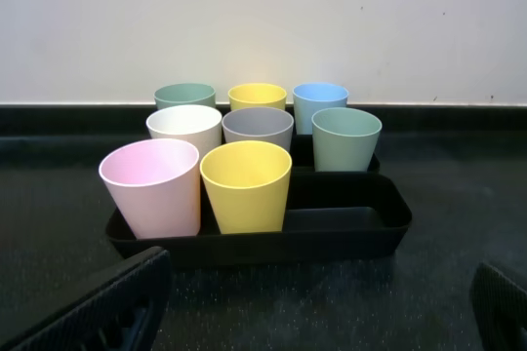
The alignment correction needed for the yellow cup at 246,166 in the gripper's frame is 2.7 in left and 1.9 in down.
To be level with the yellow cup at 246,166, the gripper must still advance 7.7 in.
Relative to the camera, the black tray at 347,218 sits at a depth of 13.2 in.
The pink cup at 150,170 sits 11.2 in from the camera.
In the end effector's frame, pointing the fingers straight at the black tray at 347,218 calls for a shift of 1.2 in right and 4.5 in down.
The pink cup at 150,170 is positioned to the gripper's left.
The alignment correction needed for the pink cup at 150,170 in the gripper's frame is 6.0 in left and 1.9 in down.
